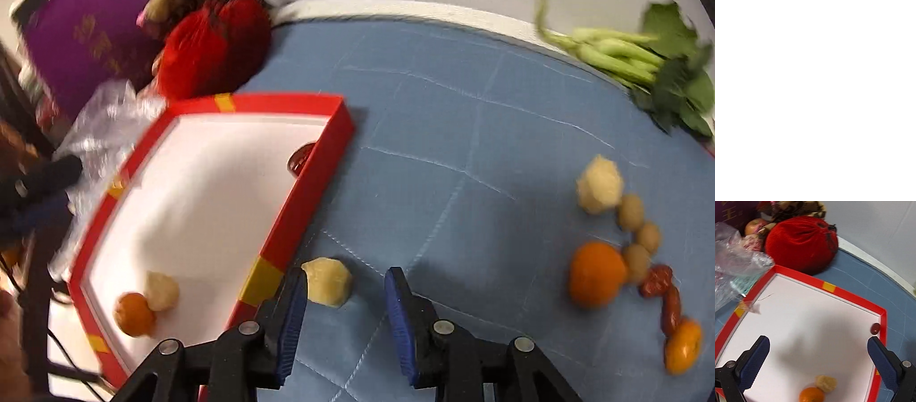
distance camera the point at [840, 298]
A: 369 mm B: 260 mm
B: 260 mm
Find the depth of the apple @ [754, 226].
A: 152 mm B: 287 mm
B: 287 mm
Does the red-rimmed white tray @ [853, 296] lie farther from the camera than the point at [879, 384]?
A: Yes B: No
A: Yes
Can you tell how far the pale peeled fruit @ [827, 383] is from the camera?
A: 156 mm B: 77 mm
A: 156 mm
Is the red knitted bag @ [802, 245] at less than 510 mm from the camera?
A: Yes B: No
A: Yes
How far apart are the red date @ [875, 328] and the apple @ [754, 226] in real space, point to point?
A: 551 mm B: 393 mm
B: 393 mm
